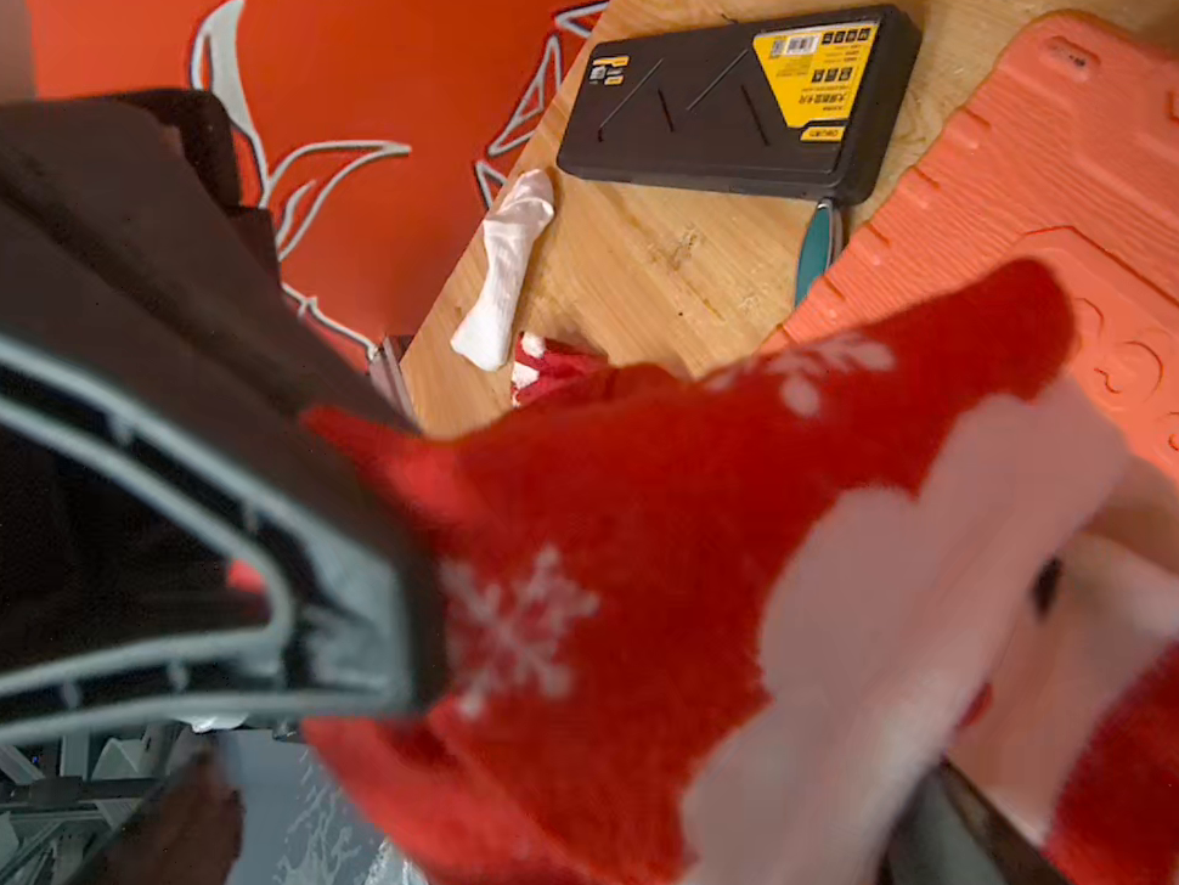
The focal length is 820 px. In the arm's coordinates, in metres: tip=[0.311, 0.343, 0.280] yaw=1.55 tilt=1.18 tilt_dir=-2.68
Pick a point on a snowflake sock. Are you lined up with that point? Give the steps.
Snowflake sock: at (746, 612)
Spot straight below the gripper: (1153, 809)
Offset right in the picture ≈ 0.031 m (measured parallel to the ground, though from here the point appears left of the landing spot)
Offset up in the picture ≈ 0.015 m
Picture right, in the arm's axes = (cos(yaw), sin(yaw)) = (cos(1.55), sin(1.55)) = (0.021, 1.000)
Picture up, in the arm's axes = (-sin(yaw), cos(yaw)) = (-1.000, 0.021)
Move = offset right · picture right + offset up · picture up = 0.031 · (0.021, 1.000) + 0.015 · (-1.000, 0.021) = (-0.014, 0.031) m
Target = tip + move = (0.311, 0.343) + (-0.014, 0.031) = (0.297, 0.374) m
Length of the move = √((-0.014)² + 0.031²) = 0.034 m
Lined up (within 0.02 m)? 0.034 ≥ 0.02, so no
